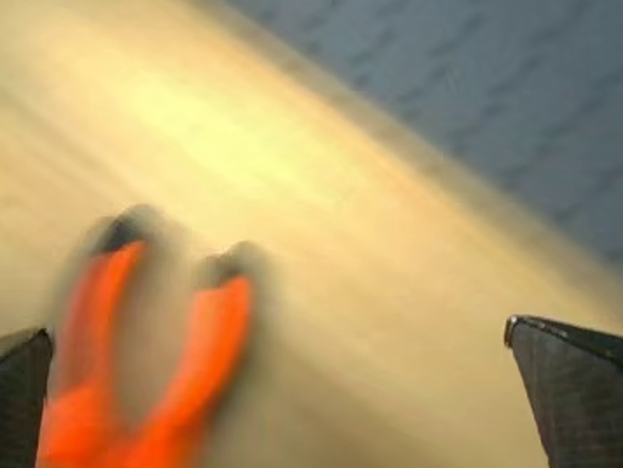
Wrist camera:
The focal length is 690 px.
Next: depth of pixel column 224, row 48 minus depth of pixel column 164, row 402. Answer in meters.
0.096 metres
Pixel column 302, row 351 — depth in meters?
0.216 metres
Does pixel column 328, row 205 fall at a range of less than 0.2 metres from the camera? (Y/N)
N
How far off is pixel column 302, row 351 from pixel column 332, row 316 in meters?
0.019 metres
